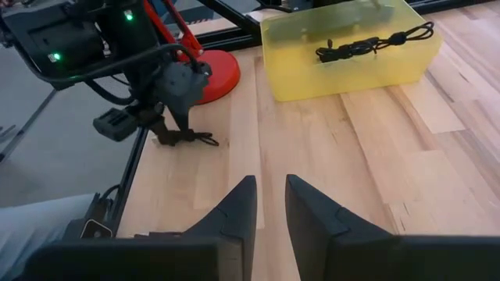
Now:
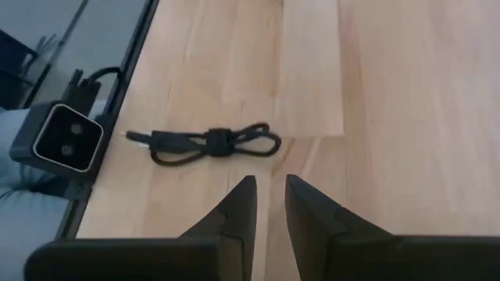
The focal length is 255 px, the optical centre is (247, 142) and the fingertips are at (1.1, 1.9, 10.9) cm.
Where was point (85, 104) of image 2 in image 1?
[101, 215]
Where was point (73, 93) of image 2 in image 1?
[95, 209]
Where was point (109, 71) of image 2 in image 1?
[113, 188]
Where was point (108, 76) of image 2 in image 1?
[113, 191]
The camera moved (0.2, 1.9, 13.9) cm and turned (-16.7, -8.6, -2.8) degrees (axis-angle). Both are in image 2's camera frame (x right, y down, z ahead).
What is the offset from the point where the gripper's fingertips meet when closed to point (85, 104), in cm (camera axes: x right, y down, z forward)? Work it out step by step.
Same point in image 1: (101, 215)
Lens distortion: small
With the camera's turn undone = (101, 215) rotated by (16.7, 8.6, 2.8) degrees = (151, 131)
Shift in x = 151 − 85 = 66 px
Pixels from centre = 151 − 247 = -96 px
Depth = (focal length × move right − pixels from centre × move ahead) / shift = (255 × 0.2 − (-96) × 13.9) / 66 = (51 − (-1334.4)) / 66 = 1385.4 / 66 = 21.0 cm
Right of the camera = (x − centre x) × depth / focal length = (85 − 247) × 21.0 / 255 = -13.3 cm
Down from the camera = (y − centre y) × depth / focal length = (104 − 142) × 21.0 / 255 = -3.1 cm
From the fingertips = (right, down, depth) − fingertips = (-13.3, -3.1, 21.0) − (1.1, 1.9, 10.9) = (-14.4, -5.0, 10.1) cm
Is that point where the fingertips would close? no
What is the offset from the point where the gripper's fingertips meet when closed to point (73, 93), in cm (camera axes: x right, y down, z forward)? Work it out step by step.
Same point in image 1: (95, 209)
Lens distortion: small
With the camera's turn undone = (95, 209) rotated by (16.7, 8.6, 2.8) degrees = (145, 125)
Shift in x = 145 − 73 = 72 px
Pixels from centre = 145 − 247 = -102 px
Depth = (focal length × move right − pixels from centre × move ahead) / shift = (255 × 0.2 − (-102) × 13.9) / 72 = (51 − (-1417.8)) / 72 = 1468.8 / 72 = 20.4 cm
Right of the camera ≈ -14.1 cm
Down from the camera ≈ -4.0 cm
From the fingertips = (right, down, depth) − fingertips = (-14.1, -4.0, 20.4) − (1.1, 1.9, 10.9) = (-15.2, -5.9, 9.5) cm
Is that point where the fingertips would close? no
